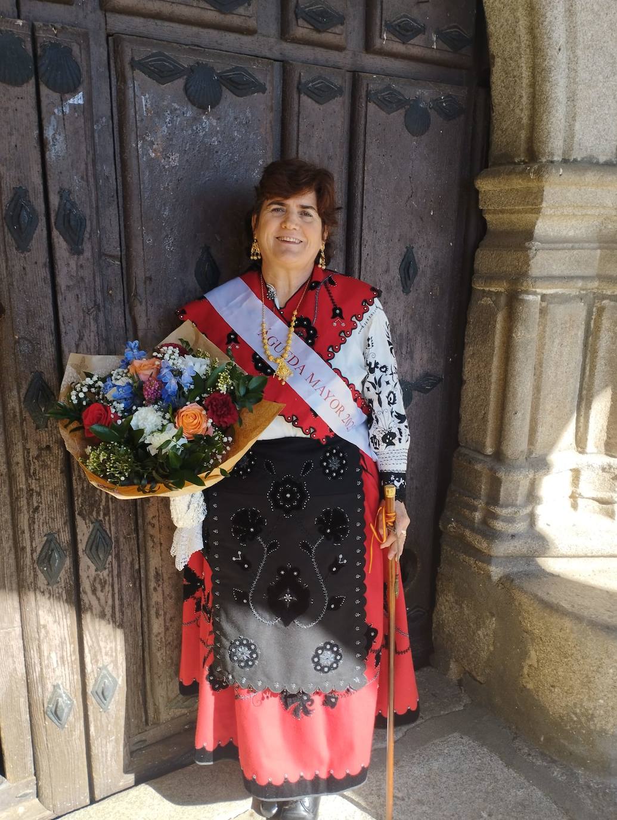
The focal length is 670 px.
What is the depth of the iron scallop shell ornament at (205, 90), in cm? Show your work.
Endpoints: (203, 63), (203, 111)
Real size ≈ 13.4 cm
Size in pixels = 111 - 63 = 48 px
Depth = focal length · real size / size in pixels = 670 · 13.4 / 48 = 187.0 cm
